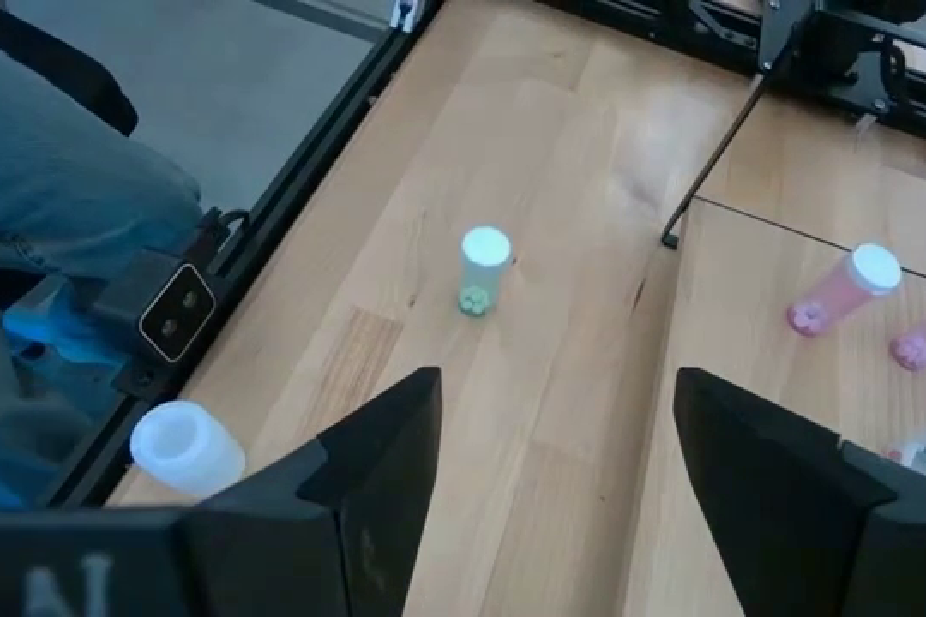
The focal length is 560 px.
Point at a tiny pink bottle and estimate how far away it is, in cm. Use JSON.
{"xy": [861, 280], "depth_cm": 28.4}
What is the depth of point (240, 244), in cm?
35.1
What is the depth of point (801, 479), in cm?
7.1
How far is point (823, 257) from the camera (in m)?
0.369
